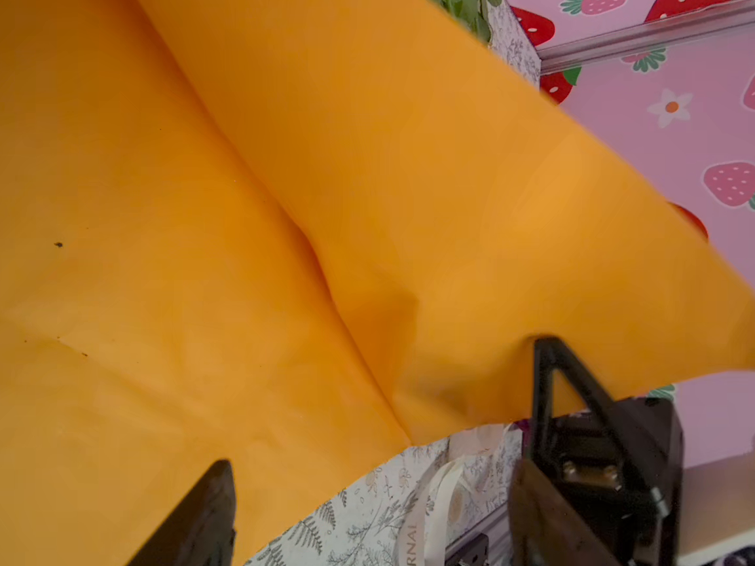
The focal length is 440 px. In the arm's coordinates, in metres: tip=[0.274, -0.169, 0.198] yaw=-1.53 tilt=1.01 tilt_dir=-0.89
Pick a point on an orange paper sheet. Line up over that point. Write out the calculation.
Orange paper sheet: at (171, 199)
Going straight down, the gripper lands at: (63, 366)
Offset right in the picture ≈ 0.041 m
Offset up in the picture ≈ 0.075 m
Picture right, in the arm's axes = (cos(yaw), sin(yaw)) = (cos(-1.53), sin(-1.53)) = (0.041, -0.999)
Picture up, in the arm's axes = (-sin(yaw), cos(yaw)) = (0.999, 0.041)
Move = offset right × picture right + offset up × picture up = 0.041 × (0.041, -0.999) + 0.075 × (0.999, 0.041) = (0.077, -0.038) m
Goal = tip + move = (0.274, -0.169) + (0.077, -0.038) = (0.351, -0.207) m
Distance to move = √(0.077² + (-0.038)²) = 0.086 m
Lined up to begin with (within 0.02 m)? 0.086 ≥ 0.02, so no
